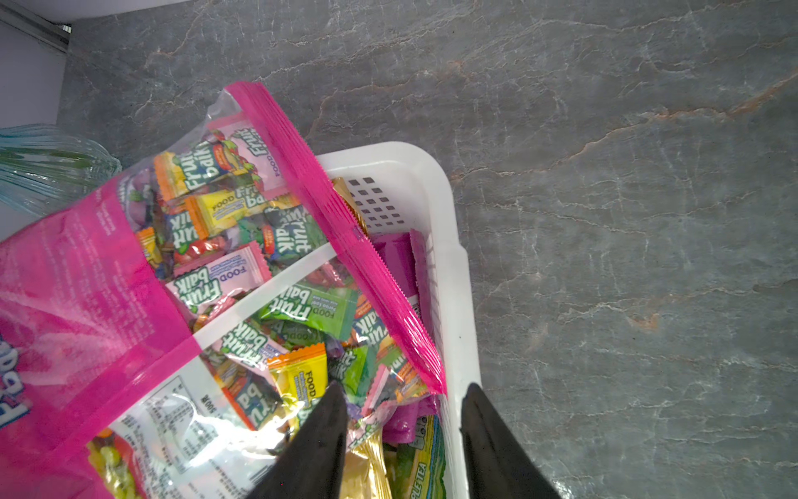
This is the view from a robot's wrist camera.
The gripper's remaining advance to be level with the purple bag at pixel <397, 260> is 4.0 inches.
